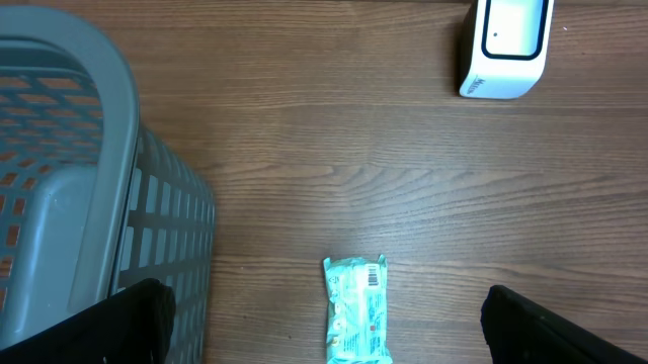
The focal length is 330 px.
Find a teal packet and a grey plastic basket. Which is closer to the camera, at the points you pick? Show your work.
Teal packet: pixel (356, 274), depth ≈ 39.4 cm
Grey plastic basket: pixel (108, 211), depth ≈ 15.2 cm
Depths: 15.2 < 39.4
Closer to the camera: grey plastic basket
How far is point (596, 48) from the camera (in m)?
0.466
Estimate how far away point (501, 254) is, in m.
0.416
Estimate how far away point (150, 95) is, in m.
0.462
